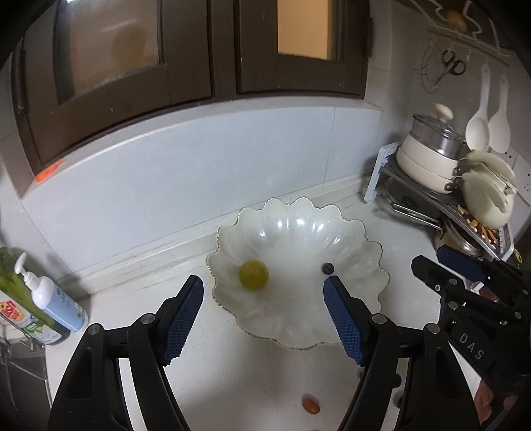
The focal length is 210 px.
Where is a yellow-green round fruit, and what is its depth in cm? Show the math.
Position in the image: (253, 274)
Endpoints: (243, 264), (264, 285)
Span in pixels = √((264 − 243)² + (285 − 264)²) = 30 px
Real span ≈ 4.7 cm
Depth = focal length × real span ÷ span in pixels = 210 × 4.7 ÷ 30 = 32.9 cm
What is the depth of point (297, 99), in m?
0.329
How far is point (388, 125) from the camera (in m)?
0.435
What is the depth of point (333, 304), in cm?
8.9
